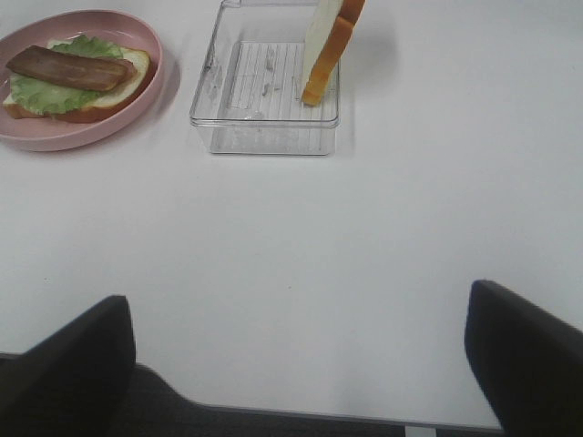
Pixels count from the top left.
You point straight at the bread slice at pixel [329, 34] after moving 4 centimeters right and 7 centimeters up.
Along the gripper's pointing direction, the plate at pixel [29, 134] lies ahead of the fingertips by 35 centimeters.
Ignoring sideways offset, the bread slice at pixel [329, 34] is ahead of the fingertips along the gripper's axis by 31 centimeters.
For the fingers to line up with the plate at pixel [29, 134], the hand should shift 25 centimeters left.
